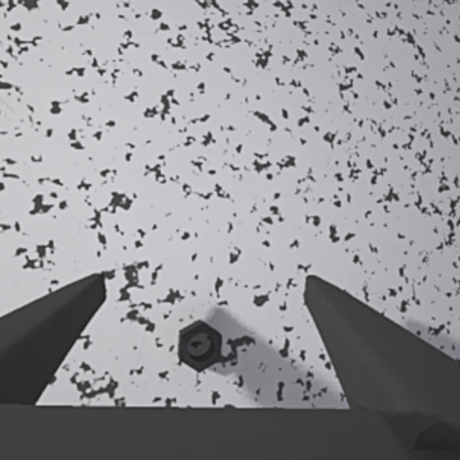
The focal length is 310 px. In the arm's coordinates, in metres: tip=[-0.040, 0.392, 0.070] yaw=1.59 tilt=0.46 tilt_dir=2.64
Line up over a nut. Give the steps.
Nut: at (208, 354)
Spot straight below the gripper: (190, 280)
Gap right in the picture: about 0.011 m
Gap up in the picture: about -0.045 m
Picture right, in the arm's axes = (cos(yaw), sin(yaw)) = (cos(1.59), sin(1.59)) = (-0.019, 1.000)
Picture up, in the arm's axes = (-sin(yaw), cos(yaw)) = (-1.000, -0.019)
Move = gap right * picture right + gap up * picture up = 0.011 * (-0.019, 1.000) + (-0.045) * (-1.000, -0.019) = (0.045, 0.012) m
New position = tip + move = (-0.040, 0.392) + (0.045, 0.012) = (0.005, 0.404) m
Distance to move = sqrt(0.045^2 + 0.012^2) = 0.047 m
Lined up before the move (within 0.02 m)? 0.047 >= 0.02, so no
